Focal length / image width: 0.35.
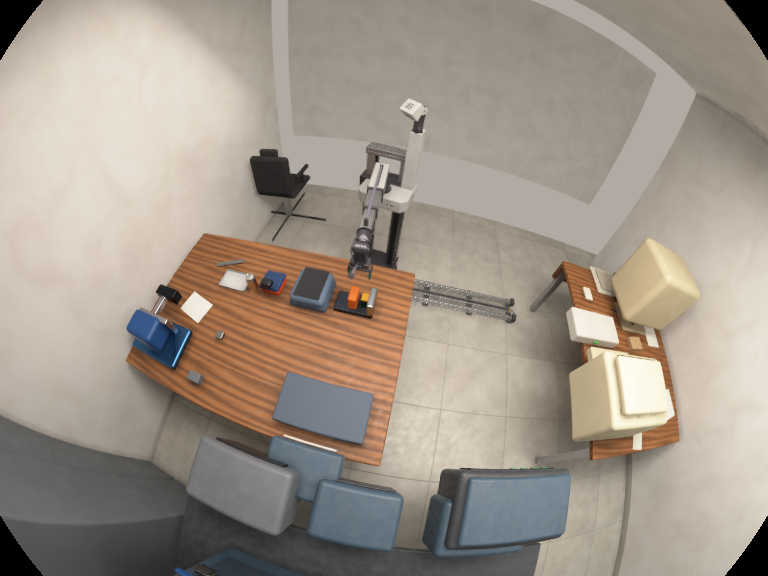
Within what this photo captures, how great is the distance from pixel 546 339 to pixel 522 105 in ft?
12.391

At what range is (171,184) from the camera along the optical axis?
1.408m

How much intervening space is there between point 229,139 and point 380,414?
247.4 cm

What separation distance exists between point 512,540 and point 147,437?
2.572 meters

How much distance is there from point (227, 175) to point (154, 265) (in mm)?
1080

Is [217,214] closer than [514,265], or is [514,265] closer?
[217,214]

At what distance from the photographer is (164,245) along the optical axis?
1501 mm

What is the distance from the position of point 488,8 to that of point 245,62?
11.642 feet

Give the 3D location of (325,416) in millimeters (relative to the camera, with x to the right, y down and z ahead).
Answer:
(-273, 600, 1138)

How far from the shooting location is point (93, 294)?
91.6 cm

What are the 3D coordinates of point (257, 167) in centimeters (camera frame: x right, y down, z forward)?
(-124.5, -118.6, 226.4)

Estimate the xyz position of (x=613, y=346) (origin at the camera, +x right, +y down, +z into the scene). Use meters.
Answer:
(1.797, 0.458, 1.532)

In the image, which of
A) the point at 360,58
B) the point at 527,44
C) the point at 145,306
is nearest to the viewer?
the point at 145,306

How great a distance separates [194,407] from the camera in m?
1.723

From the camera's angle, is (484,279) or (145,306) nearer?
(145,306)

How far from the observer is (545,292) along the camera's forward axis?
236.5 cm

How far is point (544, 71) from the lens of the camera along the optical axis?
275.7cm

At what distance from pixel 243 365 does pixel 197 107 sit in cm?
189.1

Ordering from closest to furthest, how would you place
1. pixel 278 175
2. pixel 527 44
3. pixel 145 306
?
pixel 145 306 < pixel 278 175 < pixel 527 44

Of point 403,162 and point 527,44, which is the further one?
point 527,44

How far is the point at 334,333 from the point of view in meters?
1.495

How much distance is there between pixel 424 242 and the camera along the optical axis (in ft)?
10.040

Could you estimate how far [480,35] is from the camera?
102.81 inches
